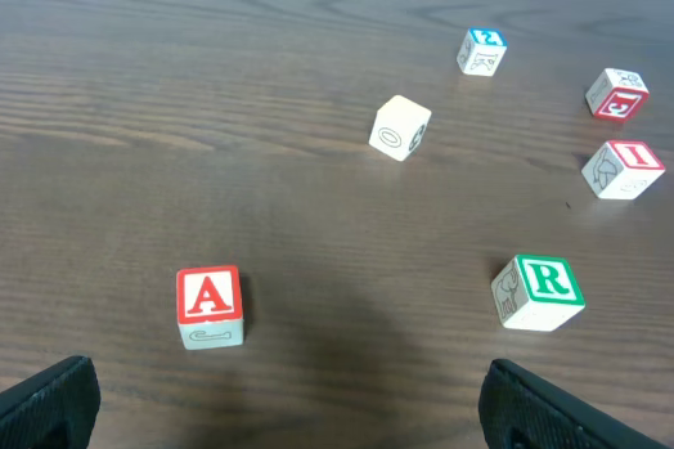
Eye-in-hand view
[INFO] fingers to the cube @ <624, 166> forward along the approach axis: 7.9 inches
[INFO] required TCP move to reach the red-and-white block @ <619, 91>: right: 11.0 inches, then up: 1.0 inches, then forward: 11.6 inches
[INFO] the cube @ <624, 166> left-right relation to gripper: right
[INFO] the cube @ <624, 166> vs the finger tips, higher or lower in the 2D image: higher
